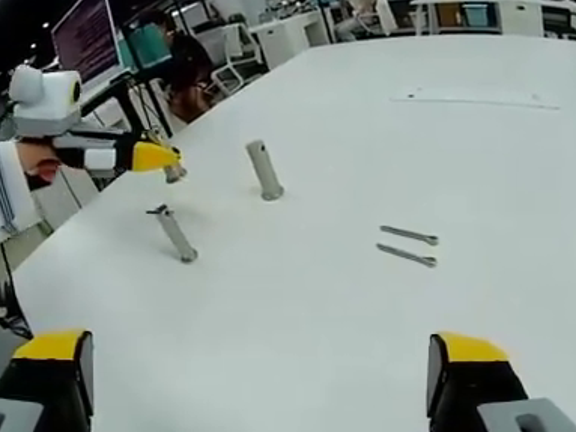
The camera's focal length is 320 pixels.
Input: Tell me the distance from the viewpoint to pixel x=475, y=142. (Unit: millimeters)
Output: ~326 millimeters
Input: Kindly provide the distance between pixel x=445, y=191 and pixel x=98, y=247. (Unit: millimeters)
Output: ~418 millimeters
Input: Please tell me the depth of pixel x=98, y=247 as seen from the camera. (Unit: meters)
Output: ~0.372 meters
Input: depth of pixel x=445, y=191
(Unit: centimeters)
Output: ~27.9 centimeters
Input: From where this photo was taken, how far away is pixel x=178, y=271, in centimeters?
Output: ~29.4 centimeters
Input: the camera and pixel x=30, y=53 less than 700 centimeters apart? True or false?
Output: true
